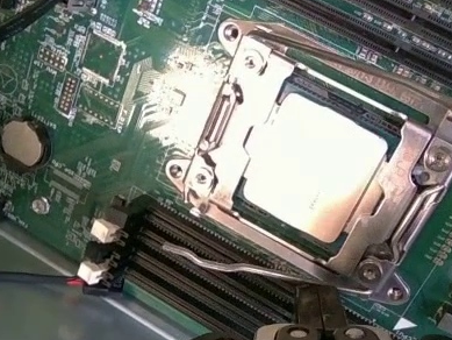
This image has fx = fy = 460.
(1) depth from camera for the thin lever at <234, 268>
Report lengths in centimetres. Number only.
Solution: 17.8
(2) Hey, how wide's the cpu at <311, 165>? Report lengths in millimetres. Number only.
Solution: 42
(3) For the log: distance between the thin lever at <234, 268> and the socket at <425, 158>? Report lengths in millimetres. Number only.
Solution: 83
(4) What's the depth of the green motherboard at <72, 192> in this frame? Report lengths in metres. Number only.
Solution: 0.195
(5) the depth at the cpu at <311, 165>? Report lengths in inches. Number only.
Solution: 6.1
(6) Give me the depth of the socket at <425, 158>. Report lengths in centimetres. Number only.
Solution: 14.7
